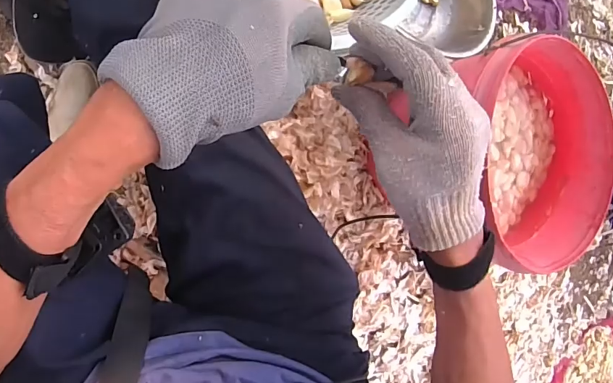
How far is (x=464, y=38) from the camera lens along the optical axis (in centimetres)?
81.1

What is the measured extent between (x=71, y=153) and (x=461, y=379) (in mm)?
333

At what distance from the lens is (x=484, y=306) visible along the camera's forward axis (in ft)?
1.066

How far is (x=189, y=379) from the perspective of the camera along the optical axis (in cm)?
34.5

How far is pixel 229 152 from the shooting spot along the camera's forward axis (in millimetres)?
388

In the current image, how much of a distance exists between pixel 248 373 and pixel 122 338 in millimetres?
115

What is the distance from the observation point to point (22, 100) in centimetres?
41.7

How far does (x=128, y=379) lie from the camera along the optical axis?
33.0 cm

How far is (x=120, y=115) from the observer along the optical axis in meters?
0.194

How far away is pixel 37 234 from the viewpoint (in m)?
0.194

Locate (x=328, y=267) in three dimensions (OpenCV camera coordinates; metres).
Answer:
(0.023, 0.075, 0.445)

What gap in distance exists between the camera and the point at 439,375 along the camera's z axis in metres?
0.361

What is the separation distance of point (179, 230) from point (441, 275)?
23.3 centimetres

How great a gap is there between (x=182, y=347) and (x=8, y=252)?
0.210 meters

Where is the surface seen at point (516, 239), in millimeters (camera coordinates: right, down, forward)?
(344, 68, 662)

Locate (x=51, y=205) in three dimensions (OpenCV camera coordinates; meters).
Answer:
(-0.122, 0.006, 0.190)

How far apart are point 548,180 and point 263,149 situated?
540 millimetres
